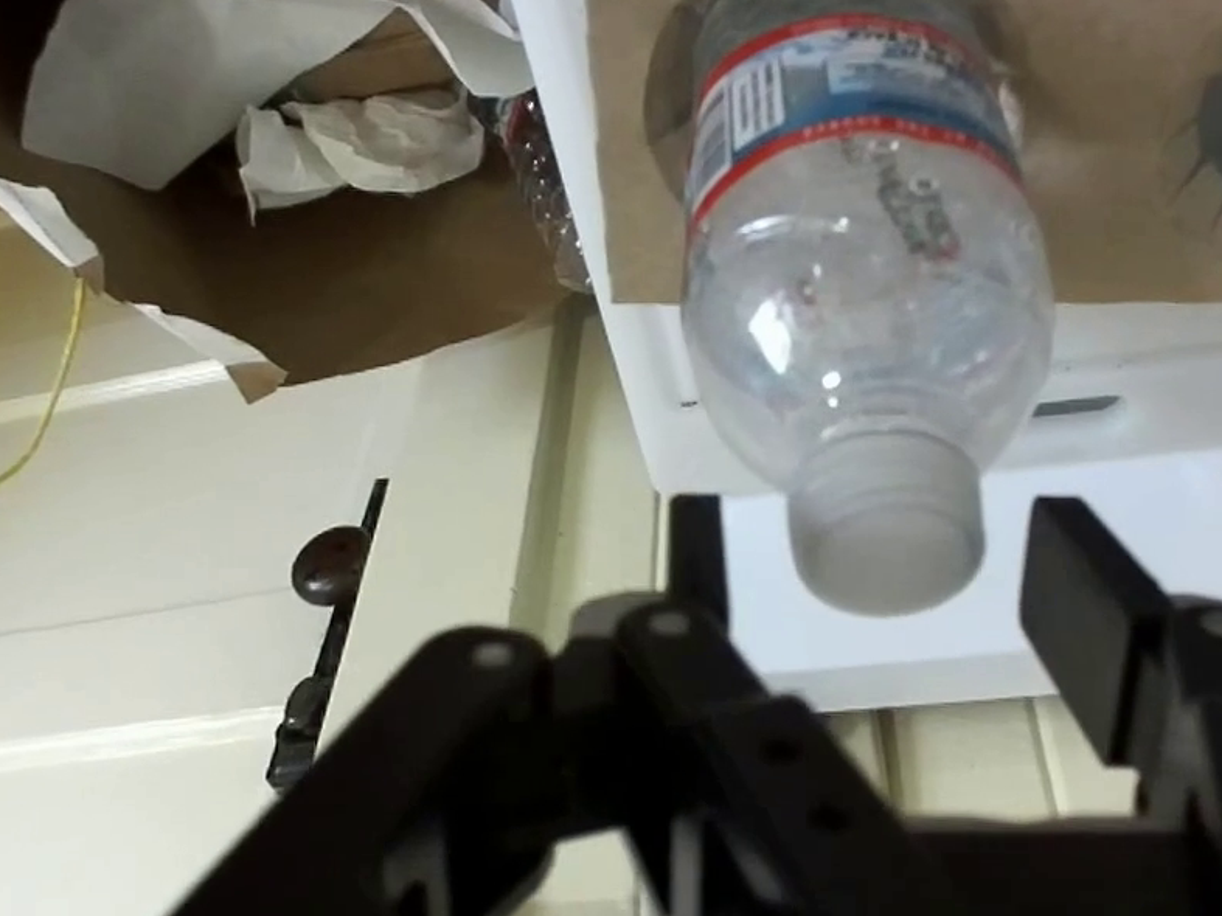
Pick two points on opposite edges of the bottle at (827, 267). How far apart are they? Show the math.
Real span ≈ 5.8 cm
Opposite edges: (684, 271), (1047, 263)
Apparent span = √((1047 − 684)² + (271 − 263)²) = 363 px
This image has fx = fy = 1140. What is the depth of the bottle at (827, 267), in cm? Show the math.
Distance from the camera = focal length × real span ÷ apparent span = 1140 × 5.8 ÷ 363 = 18.2 cm
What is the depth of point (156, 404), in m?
0.98
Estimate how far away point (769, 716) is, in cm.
10.0
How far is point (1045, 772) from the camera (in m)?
0.45
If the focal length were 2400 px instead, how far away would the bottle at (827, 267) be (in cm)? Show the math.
Distance from the camera = focal length × real span ÷ apparent span = 2400 × 5.8 ÷ 363 = 38.3 cm
